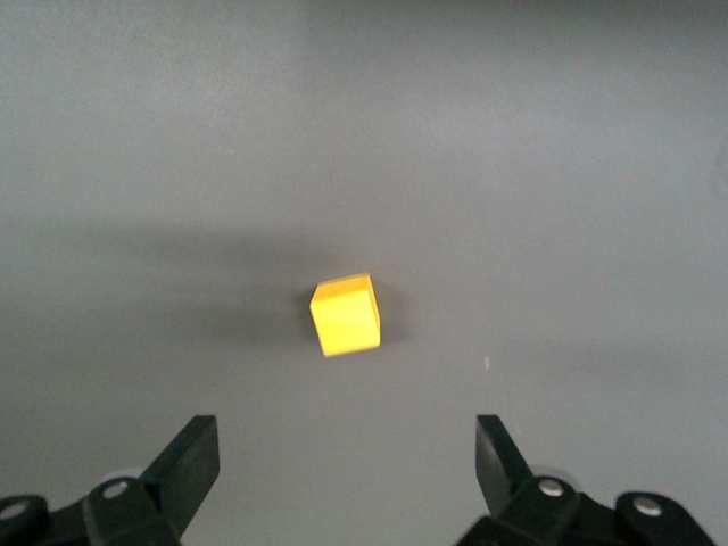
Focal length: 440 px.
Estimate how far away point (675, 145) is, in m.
0.369
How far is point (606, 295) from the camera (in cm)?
40.8
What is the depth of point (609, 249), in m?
0.396
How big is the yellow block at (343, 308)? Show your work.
Real span ≈ 6.9 cm
Edge pixels: (337, 278), (353, 352)
Span in pixels = √((353 − 337)² + (352 − 278)²) = 76 px
